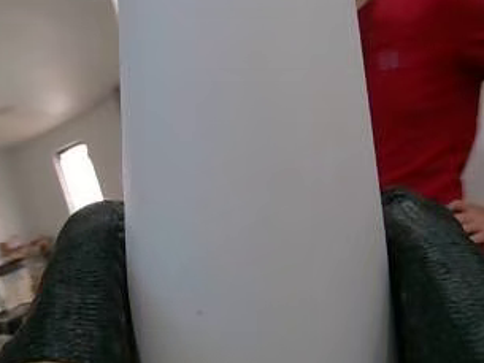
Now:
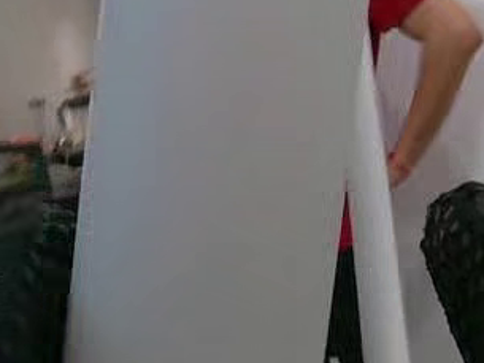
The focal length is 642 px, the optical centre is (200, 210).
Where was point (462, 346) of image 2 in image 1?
on the gripper
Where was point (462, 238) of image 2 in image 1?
on the gripper
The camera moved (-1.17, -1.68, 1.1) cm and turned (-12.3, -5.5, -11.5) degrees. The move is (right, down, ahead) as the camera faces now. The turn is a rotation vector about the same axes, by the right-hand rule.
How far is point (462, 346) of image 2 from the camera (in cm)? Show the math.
In image 1: it moves with the camera, so can't triangulate
Depth by eye ≈ 8.6 cm
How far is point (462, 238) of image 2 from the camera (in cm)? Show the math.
In image 1: it moves with the camera, so can't triangulate
Depth by eye ≈ 8.7 cm
